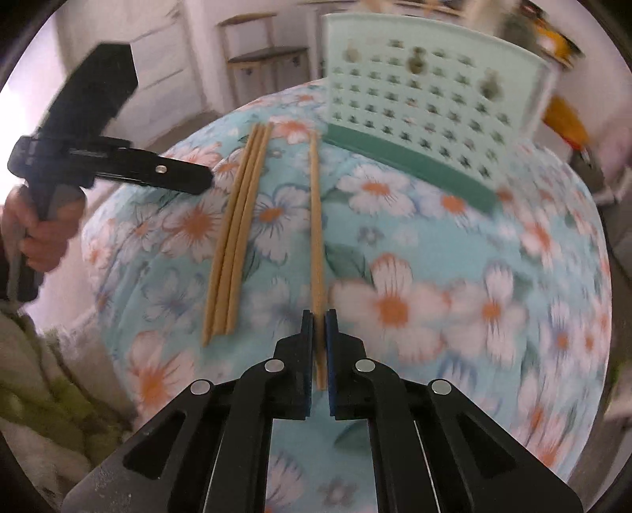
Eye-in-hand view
> camera to the single chopstick @ (316, 221) distance pls
7 in
> Give an estimate of the distance between the point at (383, 227) and the mint star-holed utensil holder @ (427, 99).
4 in
> Give me the range from the camera to the mint star-holed utensil holder @ (427, 99).
6 in
> Identify whichever of the point at (347, 102) and the point at (184, 78) lies farther from the camera.
the point at (184, 78)
